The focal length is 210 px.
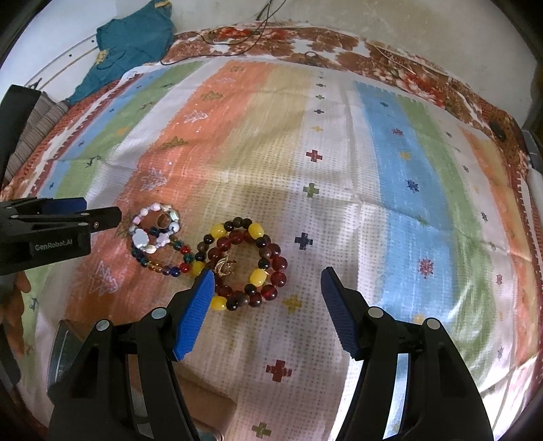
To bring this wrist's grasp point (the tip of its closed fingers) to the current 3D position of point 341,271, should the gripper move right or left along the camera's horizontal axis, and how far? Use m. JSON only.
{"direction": "right", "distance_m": 0.061}

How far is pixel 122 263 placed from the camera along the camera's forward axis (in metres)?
0.172

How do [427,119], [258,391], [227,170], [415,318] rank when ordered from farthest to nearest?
[427,119], [227,170], [415,318], [258,391]

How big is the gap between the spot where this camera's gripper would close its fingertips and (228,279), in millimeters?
58

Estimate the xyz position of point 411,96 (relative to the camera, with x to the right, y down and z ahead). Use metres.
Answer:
(0.378, -0.338, 0.391)

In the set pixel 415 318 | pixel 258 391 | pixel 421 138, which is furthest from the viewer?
pixel 421 138

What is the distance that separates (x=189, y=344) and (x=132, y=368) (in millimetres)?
128

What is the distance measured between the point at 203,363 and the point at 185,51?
0.814m

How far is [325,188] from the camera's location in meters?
0.214

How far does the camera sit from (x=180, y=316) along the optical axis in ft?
0.239

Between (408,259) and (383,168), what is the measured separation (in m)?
0.123

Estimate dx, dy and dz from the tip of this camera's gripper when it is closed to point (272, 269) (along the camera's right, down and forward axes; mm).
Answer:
(0, 3, 39)

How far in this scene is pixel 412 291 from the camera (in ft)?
0.536

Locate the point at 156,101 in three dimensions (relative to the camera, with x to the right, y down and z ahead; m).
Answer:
(-0.224, -0.236, 0.316)

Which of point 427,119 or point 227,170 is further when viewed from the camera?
point 427,119

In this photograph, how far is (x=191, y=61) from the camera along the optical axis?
1.425 ft

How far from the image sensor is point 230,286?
0.552 ft

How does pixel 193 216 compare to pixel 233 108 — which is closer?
pixel 193 216

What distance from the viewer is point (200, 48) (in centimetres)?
49.1

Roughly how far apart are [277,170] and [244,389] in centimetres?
21.7

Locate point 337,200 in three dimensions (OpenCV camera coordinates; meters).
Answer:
(0.068, -0.022, 0.207)

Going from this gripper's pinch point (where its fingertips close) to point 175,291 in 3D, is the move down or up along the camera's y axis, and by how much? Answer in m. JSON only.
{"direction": "down", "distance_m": 0.025}

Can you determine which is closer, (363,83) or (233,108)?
(233,108)

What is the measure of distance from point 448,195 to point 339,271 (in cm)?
22.7

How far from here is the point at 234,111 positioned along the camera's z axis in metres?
0.291

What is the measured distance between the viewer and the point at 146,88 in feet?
1.200

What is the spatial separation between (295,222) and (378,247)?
8.7cm
